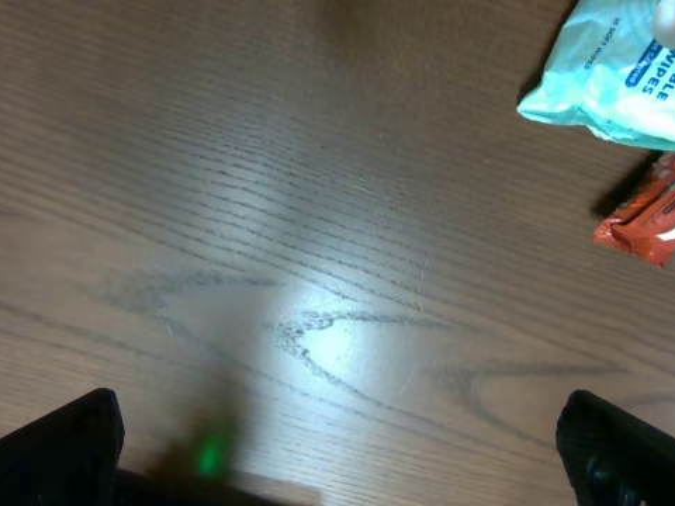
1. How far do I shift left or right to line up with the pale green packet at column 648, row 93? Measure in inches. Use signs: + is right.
5.0
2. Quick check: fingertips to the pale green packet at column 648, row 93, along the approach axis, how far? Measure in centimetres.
12.4
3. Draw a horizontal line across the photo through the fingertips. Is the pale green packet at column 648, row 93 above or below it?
above
